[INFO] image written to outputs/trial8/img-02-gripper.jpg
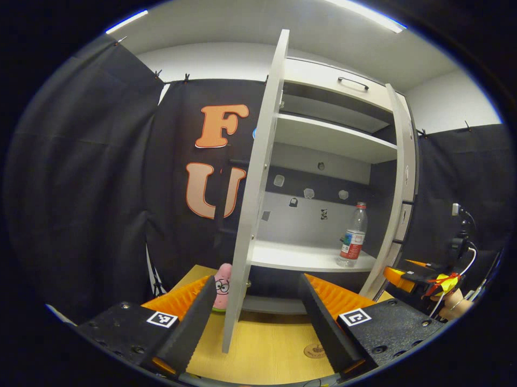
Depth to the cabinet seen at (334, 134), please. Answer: roughly 46.4 cm
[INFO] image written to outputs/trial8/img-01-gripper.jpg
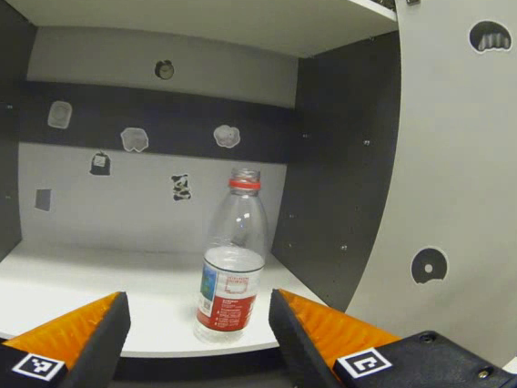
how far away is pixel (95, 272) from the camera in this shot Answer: roughly 38.6 cm
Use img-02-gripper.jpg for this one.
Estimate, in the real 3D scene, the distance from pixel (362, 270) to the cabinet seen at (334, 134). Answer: roughly 48.9 cm
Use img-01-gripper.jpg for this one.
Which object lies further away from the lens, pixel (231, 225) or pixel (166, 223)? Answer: pixel (166, 223)
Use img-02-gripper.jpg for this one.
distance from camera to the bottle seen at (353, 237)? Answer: roughly 42.2 cm
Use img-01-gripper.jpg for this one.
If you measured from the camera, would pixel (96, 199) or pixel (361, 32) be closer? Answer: pixel (361, 32)
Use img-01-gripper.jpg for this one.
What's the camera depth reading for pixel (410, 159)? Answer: roughly 28.0 cm
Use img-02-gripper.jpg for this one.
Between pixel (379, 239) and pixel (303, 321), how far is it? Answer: roughly 46.1 cm
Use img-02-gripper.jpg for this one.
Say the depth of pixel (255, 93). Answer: roughly 81.5 cm
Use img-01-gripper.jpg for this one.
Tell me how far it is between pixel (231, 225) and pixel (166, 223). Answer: roughly 26.7 cm
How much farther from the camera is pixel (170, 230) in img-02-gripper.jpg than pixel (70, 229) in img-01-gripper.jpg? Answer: 35.4 cm
